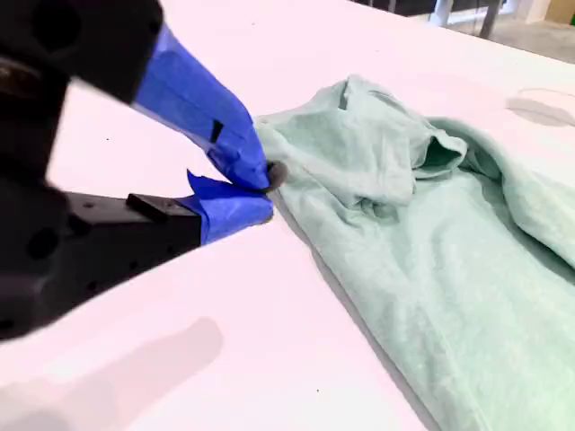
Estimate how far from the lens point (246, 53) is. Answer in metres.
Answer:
0.437
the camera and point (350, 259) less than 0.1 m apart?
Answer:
no
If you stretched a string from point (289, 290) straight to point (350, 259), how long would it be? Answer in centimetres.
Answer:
3.0
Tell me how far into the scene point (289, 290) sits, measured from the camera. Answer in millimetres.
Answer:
160
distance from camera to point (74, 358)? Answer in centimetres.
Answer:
13.1
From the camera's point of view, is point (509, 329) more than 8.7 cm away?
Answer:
yes
